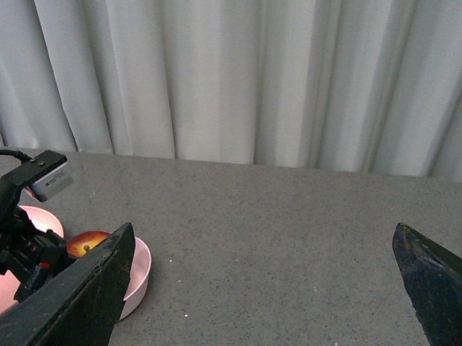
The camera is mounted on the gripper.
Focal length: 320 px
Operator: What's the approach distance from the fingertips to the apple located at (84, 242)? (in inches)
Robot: I'd say 9.2 in.
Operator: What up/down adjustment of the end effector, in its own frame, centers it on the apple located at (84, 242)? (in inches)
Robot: The gripper should go 9.4 in down.
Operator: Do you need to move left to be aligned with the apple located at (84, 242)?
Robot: yes
